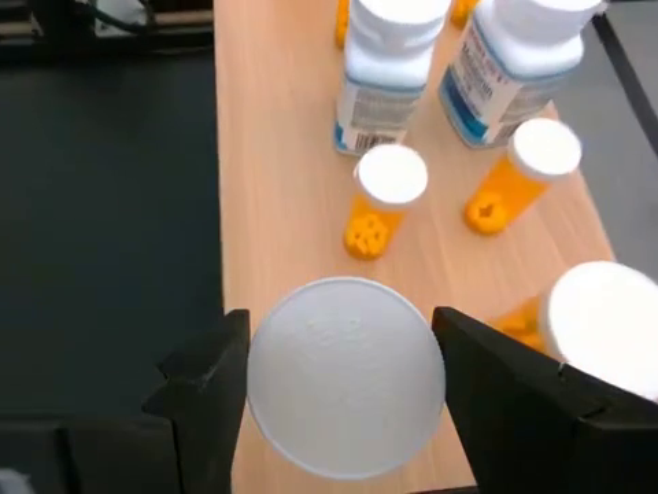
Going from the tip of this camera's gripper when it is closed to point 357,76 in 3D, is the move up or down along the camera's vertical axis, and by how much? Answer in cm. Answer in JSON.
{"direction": "up", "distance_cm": 9.1}

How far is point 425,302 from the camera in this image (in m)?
0.214

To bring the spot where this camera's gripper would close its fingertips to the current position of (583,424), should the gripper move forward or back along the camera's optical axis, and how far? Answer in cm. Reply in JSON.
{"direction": "back", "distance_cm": 5.1}

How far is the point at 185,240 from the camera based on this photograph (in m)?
0.367

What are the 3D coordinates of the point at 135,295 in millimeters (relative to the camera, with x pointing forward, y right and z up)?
(346, -157, -39)

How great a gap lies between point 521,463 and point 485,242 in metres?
0.168

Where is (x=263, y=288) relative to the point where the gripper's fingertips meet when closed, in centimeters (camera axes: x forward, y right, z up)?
(9.9, -3.4, -0.1)

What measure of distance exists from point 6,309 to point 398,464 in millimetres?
358

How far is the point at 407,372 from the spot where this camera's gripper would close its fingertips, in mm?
20

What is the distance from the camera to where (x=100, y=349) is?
32.7 cm

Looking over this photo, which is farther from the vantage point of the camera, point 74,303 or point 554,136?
point 74,303

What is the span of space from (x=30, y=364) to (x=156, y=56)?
12.24 inches

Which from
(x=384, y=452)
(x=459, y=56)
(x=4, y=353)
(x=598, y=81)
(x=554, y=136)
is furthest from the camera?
(x=598, y=81)

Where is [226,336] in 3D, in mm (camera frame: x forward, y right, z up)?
(86, -20, -18)

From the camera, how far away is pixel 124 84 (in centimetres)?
42.1

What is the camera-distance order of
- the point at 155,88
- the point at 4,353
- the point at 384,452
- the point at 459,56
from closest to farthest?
1. the point at 384,452
2. the point at 459,56
3. the point at 4,353
4. the point at 155,88

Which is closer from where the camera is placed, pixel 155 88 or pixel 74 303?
pixel 74 303

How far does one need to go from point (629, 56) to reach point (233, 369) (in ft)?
6.778

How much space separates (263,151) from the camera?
236mm

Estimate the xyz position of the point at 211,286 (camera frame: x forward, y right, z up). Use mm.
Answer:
(356, -96, -32)

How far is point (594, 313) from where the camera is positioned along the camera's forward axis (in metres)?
0.149

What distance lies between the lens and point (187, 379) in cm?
6.7

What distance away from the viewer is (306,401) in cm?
9.6

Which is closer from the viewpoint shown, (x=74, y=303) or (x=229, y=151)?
(x=229, y=151)

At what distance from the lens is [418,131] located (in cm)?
25.0

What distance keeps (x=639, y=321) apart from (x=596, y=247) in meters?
0.095

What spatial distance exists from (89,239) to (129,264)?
4.2 cm
